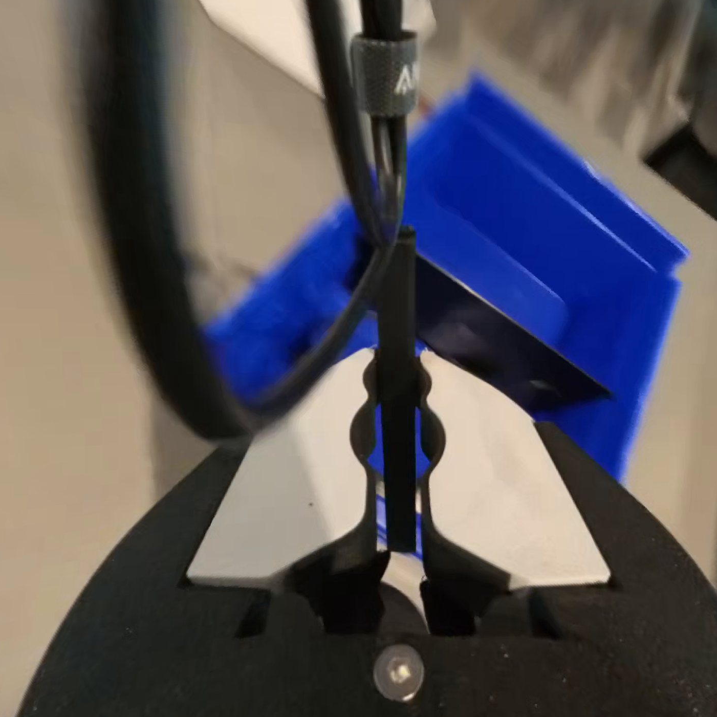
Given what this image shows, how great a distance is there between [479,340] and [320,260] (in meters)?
0.123

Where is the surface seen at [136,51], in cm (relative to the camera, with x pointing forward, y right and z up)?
(4.1, -1.9, 2.7)

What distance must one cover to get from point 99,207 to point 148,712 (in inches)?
2.08

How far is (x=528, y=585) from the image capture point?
5.7cm

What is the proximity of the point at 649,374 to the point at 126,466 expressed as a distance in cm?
31.9

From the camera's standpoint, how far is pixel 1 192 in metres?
0.293

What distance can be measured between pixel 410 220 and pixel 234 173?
145 mm

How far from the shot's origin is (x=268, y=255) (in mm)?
324

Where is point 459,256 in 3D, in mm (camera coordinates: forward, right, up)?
(369, 93, 90)

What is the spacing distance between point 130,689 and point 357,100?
0.350 feet

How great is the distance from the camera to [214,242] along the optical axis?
12.47 inches

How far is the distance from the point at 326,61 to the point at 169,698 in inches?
4.19

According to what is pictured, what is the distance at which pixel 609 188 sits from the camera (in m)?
0.299

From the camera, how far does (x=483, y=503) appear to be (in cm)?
7.0

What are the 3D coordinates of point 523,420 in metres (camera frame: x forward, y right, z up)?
(0.090, 0.038, -0.014)

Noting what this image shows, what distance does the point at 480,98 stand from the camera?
1.011ft

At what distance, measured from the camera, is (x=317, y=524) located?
6.9 centimetres

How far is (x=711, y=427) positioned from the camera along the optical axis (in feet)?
1.245
